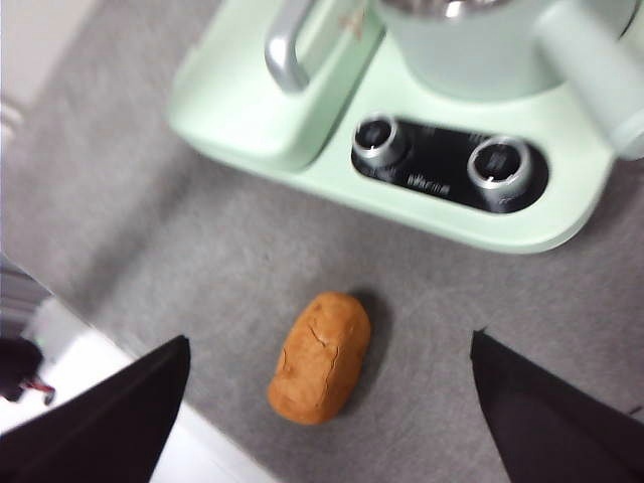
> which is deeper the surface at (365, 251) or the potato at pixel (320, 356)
surface at (365, 251)
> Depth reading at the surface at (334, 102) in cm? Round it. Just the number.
34
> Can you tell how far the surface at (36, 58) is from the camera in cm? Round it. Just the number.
73
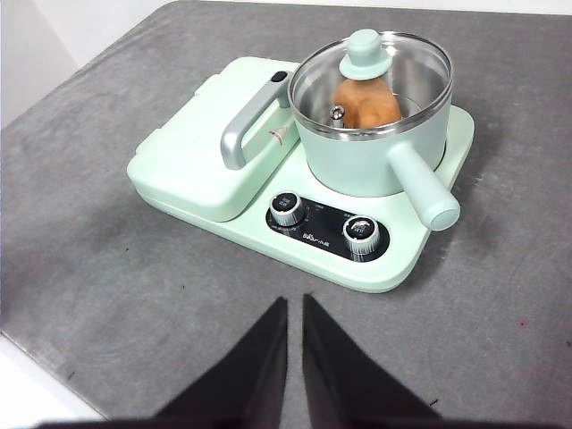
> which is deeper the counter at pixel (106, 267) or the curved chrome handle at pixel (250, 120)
counter
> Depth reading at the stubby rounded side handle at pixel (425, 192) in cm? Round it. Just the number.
32
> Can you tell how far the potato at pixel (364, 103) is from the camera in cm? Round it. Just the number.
39
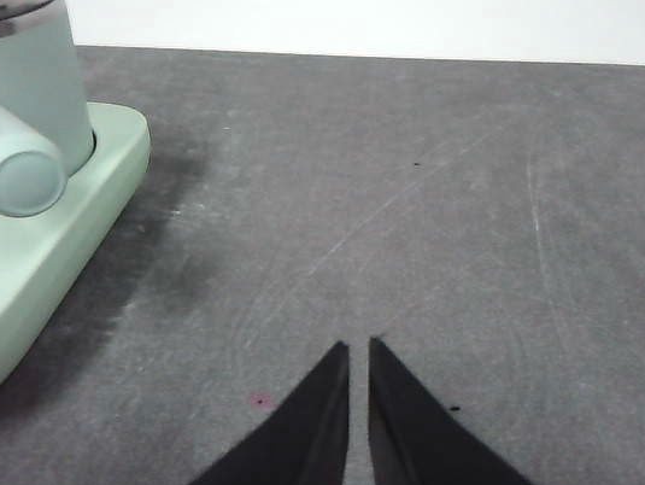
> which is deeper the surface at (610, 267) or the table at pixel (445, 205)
table at pixel (445, 205)
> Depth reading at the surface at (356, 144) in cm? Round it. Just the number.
48
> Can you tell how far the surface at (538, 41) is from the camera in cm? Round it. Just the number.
66
